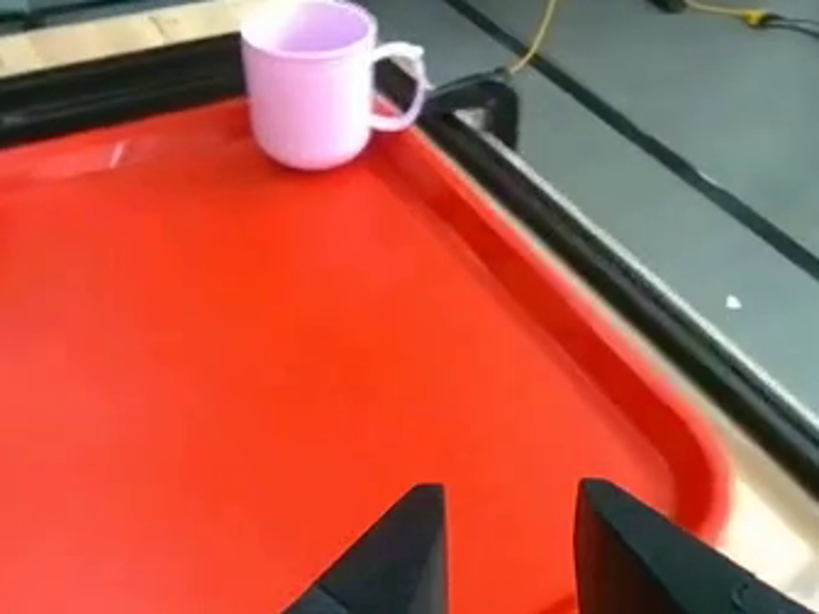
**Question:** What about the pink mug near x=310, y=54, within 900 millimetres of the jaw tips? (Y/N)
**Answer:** Y

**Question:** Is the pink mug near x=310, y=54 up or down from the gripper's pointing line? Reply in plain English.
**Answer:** To aim directly at the pink mug near x=310, y=54, the end effector must shift, in its own frame, up.

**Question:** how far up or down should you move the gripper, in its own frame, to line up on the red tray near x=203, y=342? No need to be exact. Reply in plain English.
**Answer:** For the arm to point straight at the red tray near x=203, y=342, its up/down shift in the gripper's frame is 8 centimetres down.

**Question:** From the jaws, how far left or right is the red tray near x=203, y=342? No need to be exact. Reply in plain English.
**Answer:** Seen from the wrist camera, the red tray near x=203, y=342 is offset from the fingertips by 14 centimetres to the left.

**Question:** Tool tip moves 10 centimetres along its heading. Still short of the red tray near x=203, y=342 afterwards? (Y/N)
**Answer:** Y

